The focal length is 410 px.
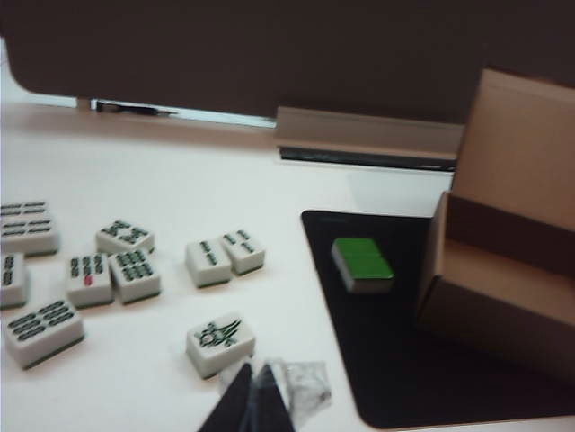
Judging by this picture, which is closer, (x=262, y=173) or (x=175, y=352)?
(x=175, y=352)

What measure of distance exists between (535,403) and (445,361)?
73 mm

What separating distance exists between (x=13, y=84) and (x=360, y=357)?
784 millimetres

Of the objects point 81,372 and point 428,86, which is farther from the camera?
point 428,86

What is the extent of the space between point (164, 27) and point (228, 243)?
413mm

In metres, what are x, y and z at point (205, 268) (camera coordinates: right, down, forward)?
(-0.081, 0.047, 0.370)

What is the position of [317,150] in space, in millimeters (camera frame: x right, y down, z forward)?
(39, -116, 714)

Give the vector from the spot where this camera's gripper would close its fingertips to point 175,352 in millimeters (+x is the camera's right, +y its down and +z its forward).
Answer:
(-83, 66, 220)

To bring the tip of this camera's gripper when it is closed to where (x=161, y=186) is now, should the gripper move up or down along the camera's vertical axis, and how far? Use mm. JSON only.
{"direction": "up", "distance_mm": 76}

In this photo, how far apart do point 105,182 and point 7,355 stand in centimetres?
26.1

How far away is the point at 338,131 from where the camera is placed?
73.8 cm

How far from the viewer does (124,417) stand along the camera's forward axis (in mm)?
268

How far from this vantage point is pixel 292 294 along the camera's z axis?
0.390 metres

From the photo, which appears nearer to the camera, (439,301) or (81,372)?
(81,372)

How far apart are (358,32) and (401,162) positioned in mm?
229

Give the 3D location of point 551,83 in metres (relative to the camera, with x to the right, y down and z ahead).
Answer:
(0.355, -0.186, 0.569)

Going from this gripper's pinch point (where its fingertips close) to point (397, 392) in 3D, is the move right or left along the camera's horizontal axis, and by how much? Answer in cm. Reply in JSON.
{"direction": "right", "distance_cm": 8.8}

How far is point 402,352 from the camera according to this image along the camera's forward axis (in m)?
0.351

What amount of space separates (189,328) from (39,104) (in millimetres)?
556

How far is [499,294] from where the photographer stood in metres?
0.437

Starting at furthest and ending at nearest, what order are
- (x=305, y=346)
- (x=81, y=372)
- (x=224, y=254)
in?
(x=224, y=254) > (x=305, y=346) > (x=81, y=372)

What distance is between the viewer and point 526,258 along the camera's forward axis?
1.626ft

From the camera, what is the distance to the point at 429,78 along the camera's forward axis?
0.739 metres

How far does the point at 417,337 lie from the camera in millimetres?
368

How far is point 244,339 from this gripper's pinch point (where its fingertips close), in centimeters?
22.2

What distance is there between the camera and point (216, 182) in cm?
55.5

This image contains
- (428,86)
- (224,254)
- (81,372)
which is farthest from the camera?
(428,86)
